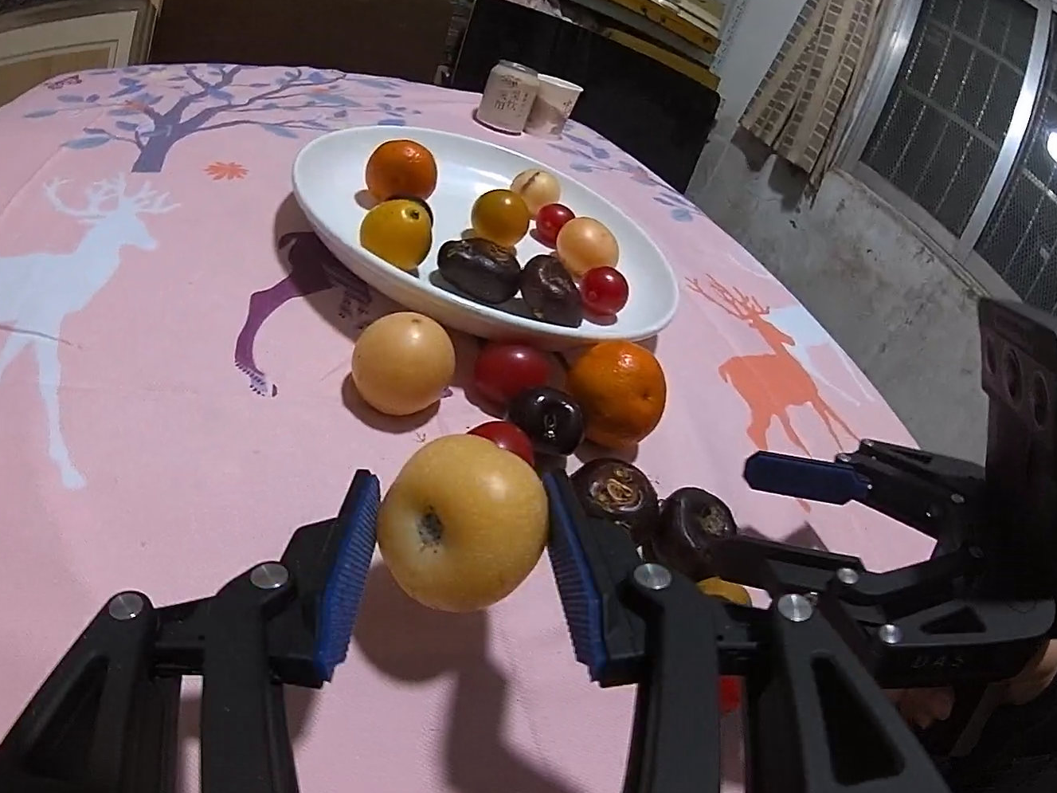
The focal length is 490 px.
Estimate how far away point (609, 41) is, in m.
1.232
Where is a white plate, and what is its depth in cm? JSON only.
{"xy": [330, 192], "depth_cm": 28.8}
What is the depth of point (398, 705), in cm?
11.4
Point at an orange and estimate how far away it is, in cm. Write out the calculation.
Pixel: (618, 379)
Edges: (600, 343), (638, 440)
Apparent size = √((638 − 600)² + (440 − 343)²) = 104 px
True size ≈ 4.5 cm
Depth = focal length × true size / apparent size = 490 × 4.5 / 104 = 21.2 cm
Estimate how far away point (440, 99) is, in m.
0.615
